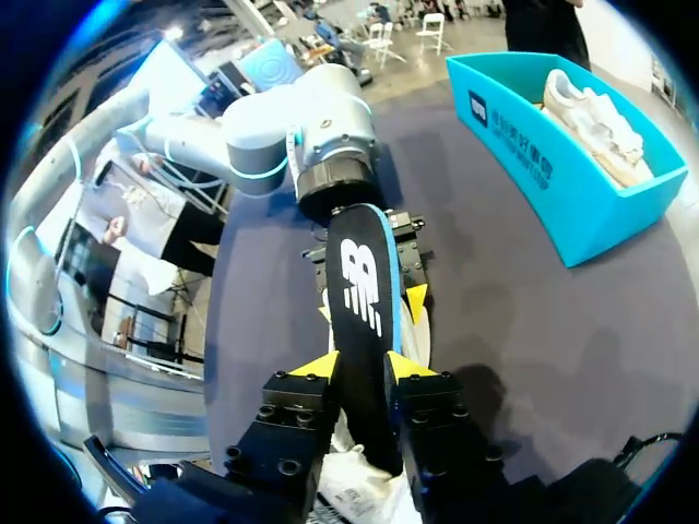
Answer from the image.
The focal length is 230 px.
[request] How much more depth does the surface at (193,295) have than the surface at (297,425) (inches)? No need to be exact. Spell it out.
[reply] seventy-two inches
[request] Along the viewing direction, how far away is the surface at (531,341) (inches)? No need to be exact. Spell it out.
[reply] seven inches
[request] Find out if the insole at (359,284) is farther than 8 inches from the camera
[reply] no
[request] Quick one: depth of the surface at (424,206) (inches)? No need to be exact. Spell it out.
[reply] twelve inches
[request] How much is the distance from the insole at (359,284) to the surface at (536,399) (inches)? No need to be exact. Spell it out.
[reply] nine inches
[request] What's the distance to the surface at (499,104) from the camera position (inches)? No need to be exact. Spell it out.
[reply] eight inches
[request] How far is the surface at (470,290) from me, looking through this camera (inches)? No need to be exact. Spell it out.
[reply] ten inches
